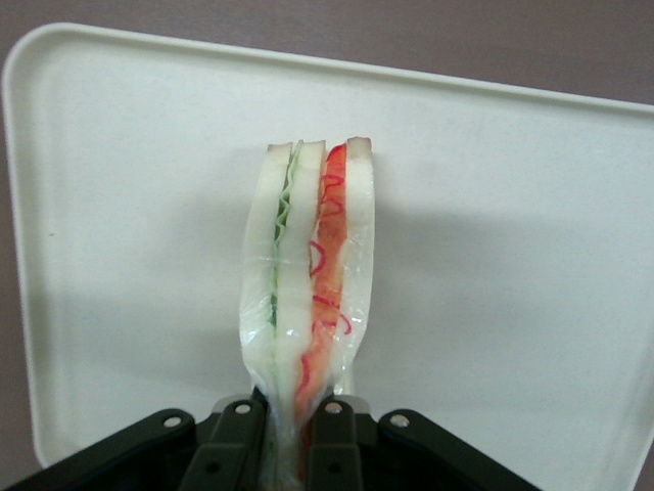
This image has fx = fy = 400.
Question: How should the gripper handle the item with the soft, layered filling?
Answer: It should be held with a light, even grip so that the soft layers are not crushed.

Question: Which has the larger distance to the camera, the point at (245, 319) or the point at (605, 241)? Answer in a sentence.
Answer: Of the two, the point at (245, 319) and the point at (605, 241), the farther is the point at (605, 241).

Question: Estimate the camera's range to the tray seen at (531, 225). Answer in a sentence.
Answer: The depth of the tray seen at (531, 225) is 21.9 cm.

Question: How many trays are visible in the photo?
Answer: One tray.

Question: How long would a straight line from the sandwich seen at (308, 306) to the tray seen at (531, 225) be? Answer in a sentence.
Answer: The sandwich seen at (308, 306) and the tray seen at (531, 225) sit about 15.1 cm from each other.

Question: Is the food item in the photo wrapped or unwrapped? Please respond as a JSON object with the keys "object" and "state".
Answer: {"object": "sandwich", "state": "wrapped"}

Question: distance camera the sandwich seen at (308, 306)
Answer in a sentence.
Answer: The z-distance from the camera to the sandwich seen at (308, 306) is 13.3 cm.

